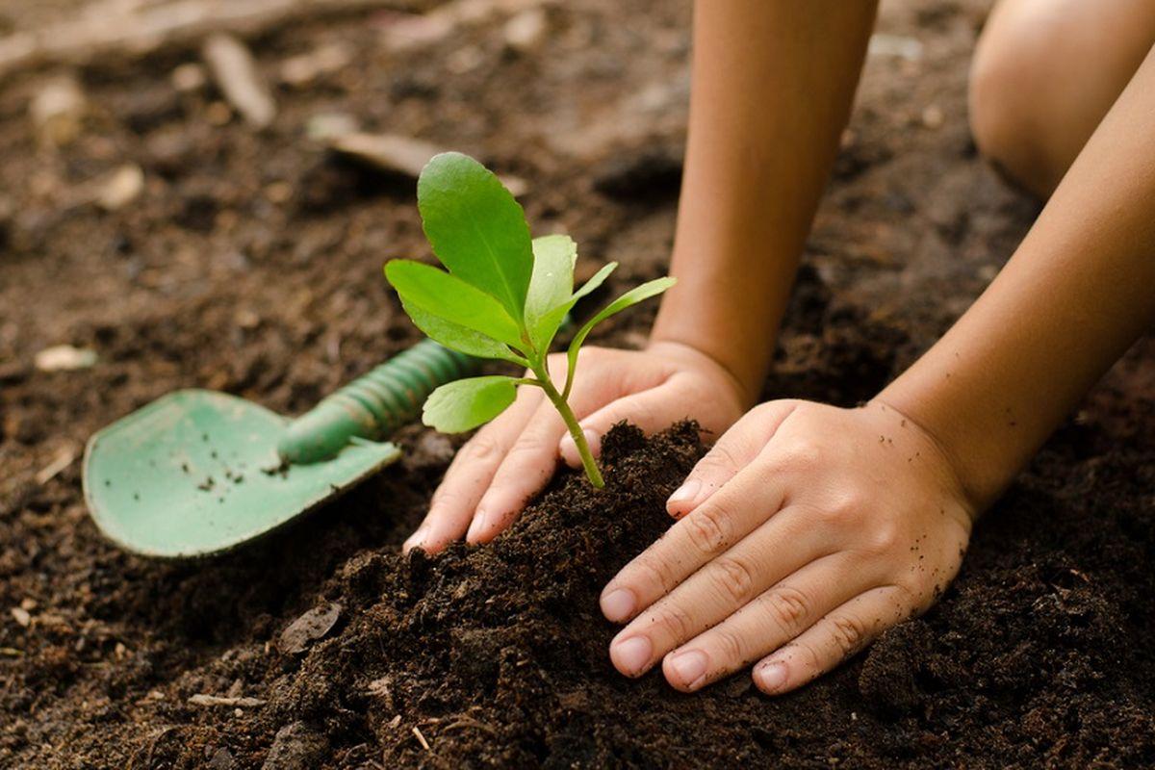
### Set the gripper width for the ribbed handle grip: how wide is it?
A. 4.1 cm
B. 2.8 cm
B

### Any idea how wide the small stone located at (58, 111) is?
A. 3.9 cm
B. 6.4 cm
A

### depth of the garden trowel located at (249, 457)
A. 281.8 cm
B. 143.3 cm
C. 72.9 cm
C

### Which one is less deep in the scene, the ribbed handle grip or the small stone located at (58, 111)?
A. the small stone
B. the ribbed handle grip
B

